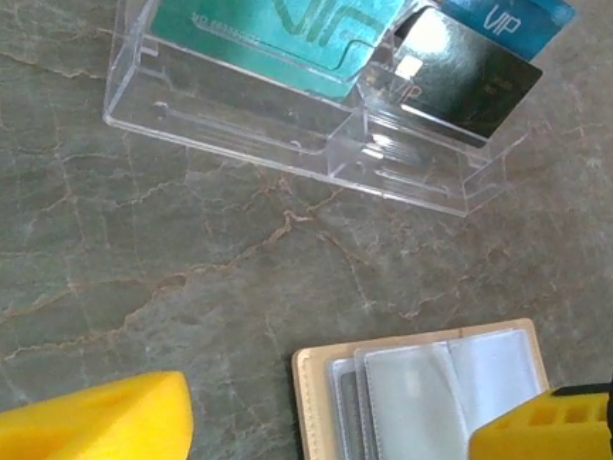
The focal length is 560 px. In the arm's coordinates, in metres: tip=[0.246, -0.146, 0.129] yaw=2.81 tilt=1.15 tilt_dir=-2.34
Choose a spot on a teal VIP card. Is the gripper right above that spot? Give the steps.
Teal VIP card: at (264, 3)
Where the gripper would land: (133, 445)
Offset right in the picture ≈ -0.004 m
Offset up in the picture ≈ 0.147 m
Picture right, in the arm's axes = (cos(yaw), sin(yaw)) = (cos(2.81), sin(2.81)) = (-0.946, 0.326)
Picture up, in the arm's axes = (-sin(yaw), cos(yaw)) = (-0.326, -0.946)
Move = offset right · picture right + offset up · picture up = -0.004 · (-0.946, 0.326) + 0.147 · (-0.326, -0.946) = (-0.044, -0.140) m
Goal = tip + move = (0.246, -0.146) + (-0.044, -0.140) = (0.202, -0.286) m
Length of the move = √((-0.044)² + (-0.140)²) = 0.147 m
Lined up (within 0.02 m)? 0.147 ≥ 0.02, so no
